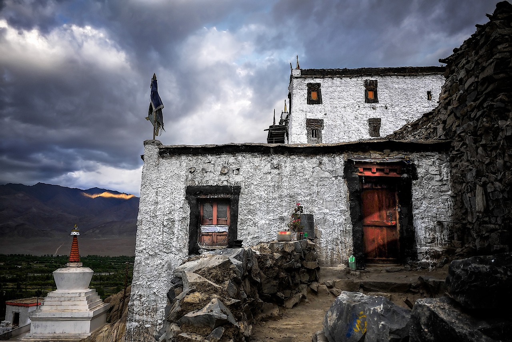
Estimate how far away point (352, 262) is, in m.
7.36
